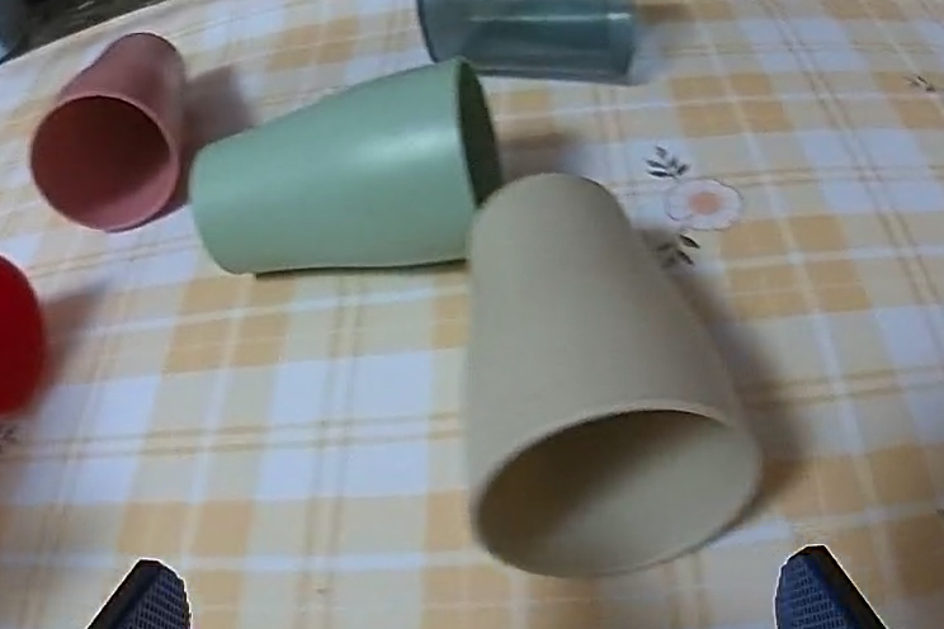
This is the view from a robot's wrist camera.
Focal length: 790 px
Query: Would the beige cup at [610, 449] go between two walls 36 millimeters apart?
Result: No.
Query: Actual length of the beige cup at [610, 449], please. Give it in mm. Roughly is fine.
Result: About 114 millimeters.
